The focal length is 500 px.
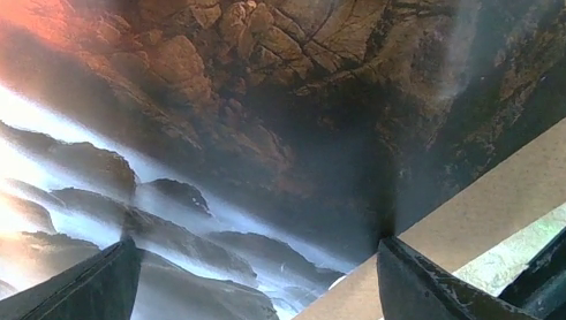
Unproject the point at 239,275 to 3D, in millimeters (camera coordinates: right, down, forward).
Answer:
(-14, 36, 153)

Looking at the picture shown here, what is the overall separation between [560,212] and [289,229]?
0.076 m

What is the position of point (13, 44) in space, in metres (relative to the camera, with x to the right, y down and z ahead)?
(-0.055, -0.024, 0.100)

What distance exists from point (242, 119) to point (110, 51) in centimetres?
3.2

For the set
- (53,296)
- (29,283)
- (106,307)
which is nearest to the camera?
(53,296)

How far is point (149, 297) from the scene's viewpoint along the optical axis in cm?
16.0

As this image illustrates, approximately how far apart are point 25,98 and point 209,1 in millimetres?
48

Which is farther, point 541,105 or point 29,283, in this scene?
point 29,283

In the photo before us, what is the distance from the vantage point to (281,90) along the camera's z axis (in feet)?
0.357

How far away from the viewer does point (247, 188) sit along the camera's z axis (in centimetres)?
12.8

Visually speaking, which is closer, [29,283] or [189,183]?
[189,183]

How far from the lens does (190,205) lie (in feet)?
0.434

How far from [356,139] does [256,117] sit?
0.025 metres

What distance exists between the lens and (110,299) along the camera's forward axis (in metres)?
0.120

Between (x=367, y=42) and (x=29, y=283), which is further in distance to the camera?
(x=29, y=283)

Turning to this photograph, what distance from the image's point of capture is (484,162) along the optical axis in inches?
4.87

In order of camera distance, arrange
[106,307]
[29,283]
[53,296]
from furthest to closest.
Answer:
[29,283] → [106,307] → [53,296]

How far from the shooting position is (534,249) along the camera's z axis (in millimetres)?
149

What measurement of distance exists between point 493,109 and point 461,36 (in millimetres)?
22

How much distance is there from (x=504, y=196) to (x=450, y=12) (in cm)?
5.8

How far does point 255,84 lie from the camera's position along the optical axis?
108mm

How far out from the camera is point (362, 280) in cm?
15.6

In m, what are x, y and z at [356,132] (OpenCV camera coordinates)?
(0.017, -0.006, 0.117)
